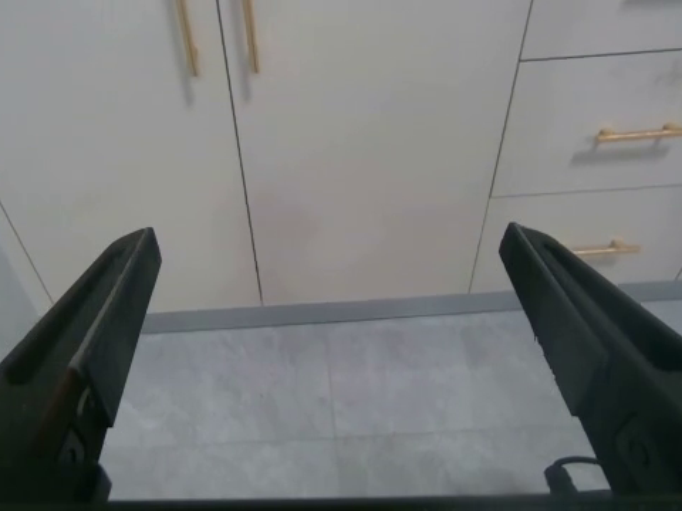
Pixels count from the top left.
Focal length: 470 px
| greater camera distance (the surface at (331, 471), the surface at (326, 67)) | The surface at (331, 471) |
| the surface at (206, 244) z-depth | 82.1 centimetres |
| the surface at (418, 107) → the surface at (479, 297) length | 50.4 centimetres |
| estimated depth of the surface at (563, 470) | 78.6 centimetres |
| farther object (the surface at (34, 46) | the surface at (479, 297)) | The surface at (479, 297) |
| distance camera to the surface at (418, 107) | 71.1 centimetres |
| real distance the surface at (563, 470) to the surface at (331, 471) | 38.4 centimetres |
